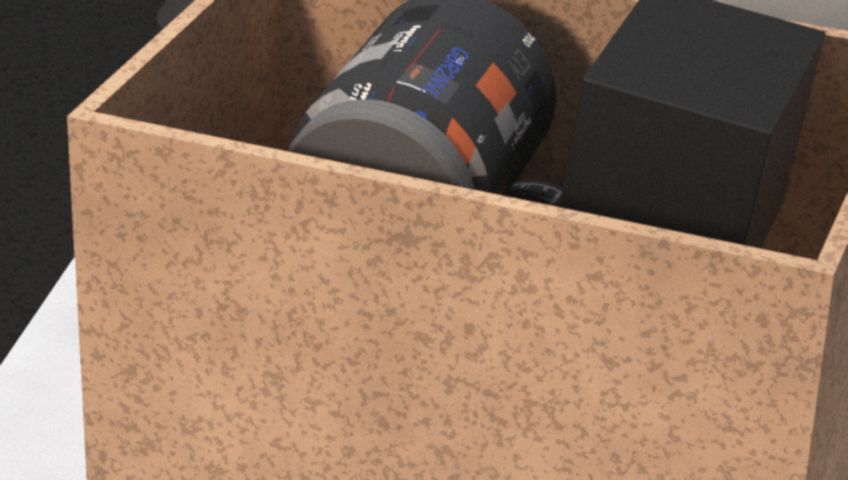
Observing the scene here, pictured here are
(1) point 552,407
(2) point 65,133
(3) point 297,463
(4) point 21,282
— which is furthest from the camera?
(2) point 65,133

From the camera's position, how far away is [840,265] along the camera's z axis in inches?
33.39

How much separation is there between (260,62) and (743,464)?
31.9 centimetres

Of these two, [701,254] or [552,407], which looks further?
[552,407]

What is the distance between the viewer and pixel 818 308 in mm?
843

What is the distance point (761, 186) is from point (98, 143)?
0.840ft

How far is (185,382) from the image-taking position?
37.91 inches

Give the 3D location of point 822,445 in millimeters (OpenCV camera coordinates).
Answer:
(152, 78, 909)

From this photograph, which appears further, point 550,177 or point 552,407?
point 550,177

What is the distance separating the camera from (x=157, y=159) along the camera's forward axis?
0.915 m

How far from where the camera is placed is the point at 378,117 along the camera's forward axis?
3.045ft

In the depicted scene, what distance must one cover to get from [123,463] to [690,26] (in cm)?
29.6

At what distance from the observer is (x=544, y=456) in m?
0.917

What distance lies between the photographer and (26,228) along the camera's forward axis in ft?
10.065

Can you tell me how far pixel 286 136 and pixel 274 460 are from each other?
211 mm

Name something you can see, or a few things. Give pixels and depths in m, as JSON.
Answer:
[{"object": "box", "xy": [693, 120], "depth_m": 0.903}]

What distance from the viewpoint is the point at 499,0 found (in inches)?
41.37

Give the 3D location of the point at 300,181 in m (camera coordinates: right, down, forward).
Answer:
(-0.046, -0.022, 0.896)
